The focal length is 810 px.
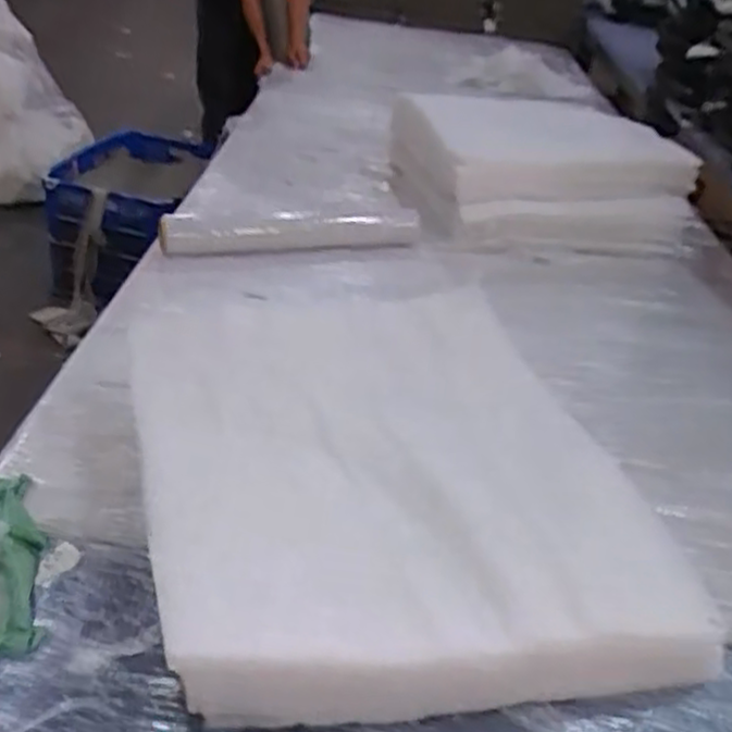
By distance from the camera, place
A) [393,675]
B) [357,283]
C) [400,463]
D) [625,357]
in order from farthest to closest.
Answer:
[357,283] → [625,357] → [400,463] → [393,675]

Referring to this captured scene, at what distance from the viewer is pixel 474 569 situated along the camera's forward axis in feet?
2.462

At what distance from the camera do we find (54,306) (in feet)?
8.154

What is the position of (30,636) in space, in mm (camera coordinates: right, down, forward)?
(-308, 249, 735)

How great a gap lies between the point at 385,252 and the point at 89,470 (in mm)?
835

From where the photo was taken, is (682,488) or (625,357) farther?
(625,357)

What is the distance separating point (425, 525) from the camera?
2.604 ft

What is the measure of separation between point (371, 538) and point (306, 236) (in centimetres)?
94.1

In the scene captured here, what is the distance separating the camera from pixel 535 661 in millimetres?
696

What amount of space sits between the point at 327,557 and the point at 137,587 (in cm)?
20.7

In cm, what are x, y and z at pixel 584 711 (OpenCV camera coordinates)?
(19.7, 31.3, 75.4)

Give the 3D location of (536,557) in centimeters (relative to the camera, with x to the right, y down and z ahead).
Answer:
(15.8, 17.8, 77.1)

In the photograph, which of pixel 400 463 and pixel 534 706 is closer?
pixel 534 706

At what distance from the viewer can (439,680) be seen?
67.7 centimetres

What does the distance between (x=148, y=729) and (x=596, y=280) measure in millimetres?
1204

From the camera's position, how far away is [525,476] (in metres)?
0.879

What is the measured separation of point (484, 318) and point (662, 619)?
524mm

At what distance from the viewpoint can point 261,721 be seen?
0.684m

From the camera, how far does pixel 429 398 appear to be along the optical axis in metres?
0.990

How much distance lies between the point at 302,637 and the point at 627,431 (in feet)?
2.309

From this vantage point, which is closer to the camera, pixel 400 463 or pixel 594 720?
pixel 594 720

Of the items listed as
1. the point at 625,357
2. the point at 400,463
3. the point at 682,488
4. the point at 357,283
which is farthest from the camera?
the point at 357,283

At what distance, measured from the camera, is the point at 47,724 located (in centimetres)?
66.7
